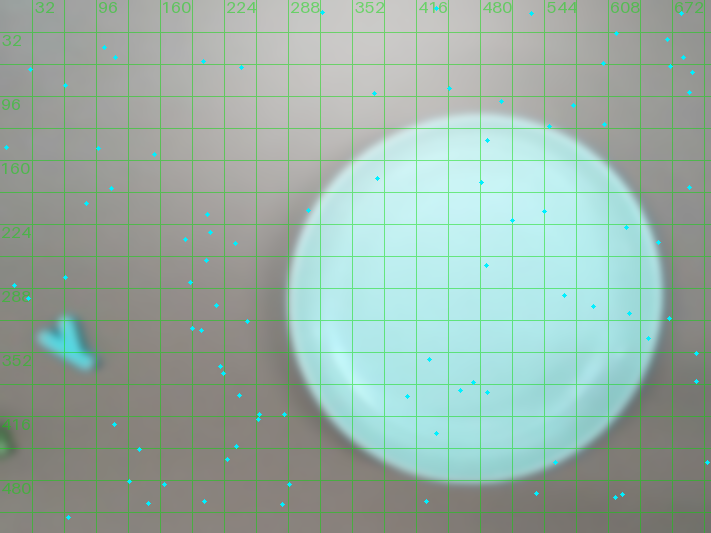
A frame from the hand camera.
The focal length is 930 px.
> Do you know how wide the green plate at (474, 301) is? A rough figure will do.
Roughly 20 cm.
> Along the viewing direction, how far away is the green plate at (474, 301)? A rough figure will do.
Roughly 51 cm.
